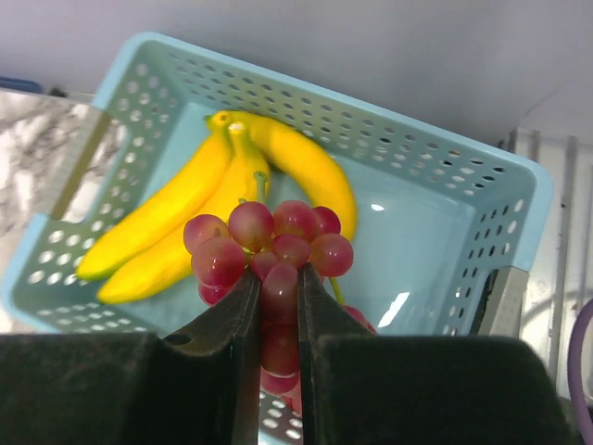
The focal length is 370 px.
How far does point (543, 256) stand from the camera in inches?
11.16

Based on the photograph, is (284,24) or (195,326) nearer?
(195,326)

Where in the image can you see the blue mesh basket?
(371, 111)

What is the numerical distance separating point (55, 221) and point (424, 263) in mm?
268

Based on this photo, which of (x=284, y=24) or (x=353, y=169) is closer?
(x=284, y=24)

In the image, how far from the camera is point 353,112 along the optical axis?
9.31 inches

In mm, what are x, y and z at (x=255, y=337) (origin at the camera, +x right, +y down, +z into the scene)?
(-11, 29, 95)

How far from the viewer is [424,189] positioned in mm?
295

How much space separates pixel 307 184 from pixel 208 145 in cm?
8.1

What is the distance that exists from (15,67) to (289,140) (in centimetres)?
30.9

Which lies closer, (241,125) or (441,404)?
(441,404)

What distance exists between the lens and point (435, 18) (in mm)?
208

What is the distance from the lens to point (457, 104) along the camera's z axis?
286 mm

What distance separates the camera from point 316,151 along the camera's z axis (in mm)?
273

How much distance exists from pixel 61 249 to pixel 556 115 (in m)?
0.377

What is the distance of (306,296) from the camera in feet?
0.344

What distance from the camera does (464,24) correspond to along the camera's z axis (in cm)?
20.8

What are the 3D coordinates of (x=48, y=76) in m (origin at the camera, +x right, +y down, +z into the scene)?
(-0.256, -0.151, 0.367)
